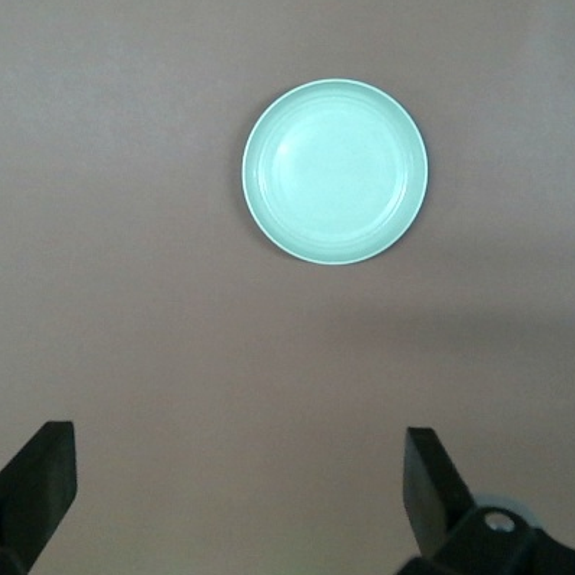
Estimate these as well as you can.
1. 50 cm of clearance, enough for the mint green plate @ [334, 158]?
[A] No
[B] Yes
[B]
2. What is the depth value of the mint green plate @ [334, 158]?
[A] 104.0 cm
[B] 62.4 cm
[B]
